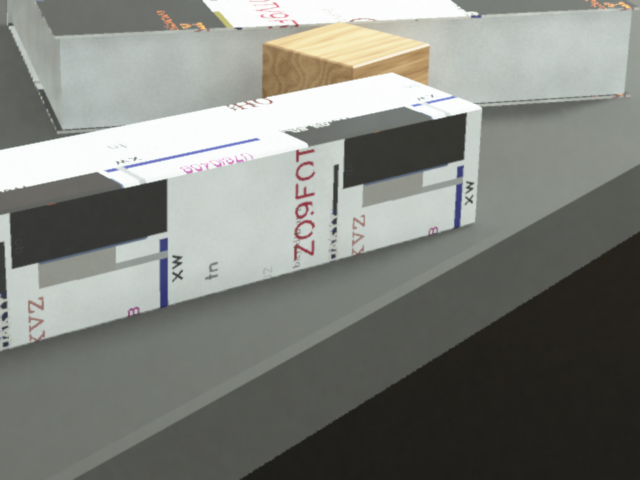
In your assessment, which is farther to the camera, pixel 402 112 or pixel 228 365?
pixel 402 112

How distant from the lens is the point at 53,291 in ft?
1.454

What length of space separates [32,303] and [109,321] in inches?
0.98

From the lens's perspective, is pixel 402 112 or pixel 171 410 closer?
pixel 171 410

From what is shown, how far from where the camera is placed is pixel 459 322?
515 millimetres

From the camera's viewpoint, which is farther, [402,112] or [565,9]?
[565,9]

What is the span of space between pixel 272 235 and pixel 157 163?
0.134 ft

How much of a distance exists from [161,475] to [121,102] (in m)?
0.219

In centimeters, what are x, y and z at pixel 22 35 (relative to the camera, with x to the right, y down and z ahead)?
(-11.9, -8.1, 69.7)

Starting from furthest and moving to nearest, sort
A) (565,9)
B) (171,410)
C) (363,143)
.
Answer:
(565,9) → (363,143) → (171,410)

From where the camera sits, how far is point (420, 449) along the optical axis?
4.797 feet

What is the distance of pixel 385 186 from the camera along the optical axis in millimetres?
502

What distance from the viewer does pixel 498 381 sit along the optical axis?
1393 mm

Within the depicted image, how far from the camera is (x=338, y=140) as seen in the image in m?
0.486

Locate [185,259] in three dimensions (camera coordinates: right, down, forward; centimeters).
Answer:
(-3.6, 0.5, 46.6)

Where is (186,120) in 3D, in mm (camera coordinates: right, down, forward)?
(-38, -34, 496)

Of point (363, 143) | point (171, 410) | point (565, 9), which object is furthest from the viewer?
point (565, 9)

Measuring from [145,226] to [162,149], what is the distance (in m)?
0.028

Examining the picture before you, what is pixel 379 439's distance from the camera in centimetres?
148.6

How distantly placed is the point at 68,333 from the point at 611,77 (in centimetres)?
28.0

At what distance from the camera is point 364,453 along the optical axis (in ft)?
4.926

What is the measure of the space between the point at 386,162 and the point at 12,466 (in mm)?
160

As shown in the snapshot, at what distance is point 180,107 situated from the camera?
610 millimetres
